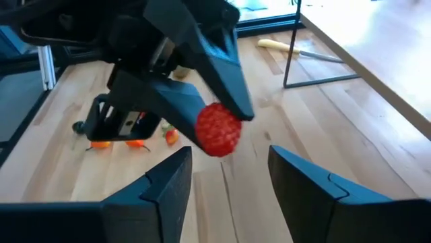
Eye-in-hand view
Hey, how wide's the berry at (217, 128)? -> 2.2 centimetres
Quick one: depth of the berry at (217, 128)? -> 9.5 centimetres
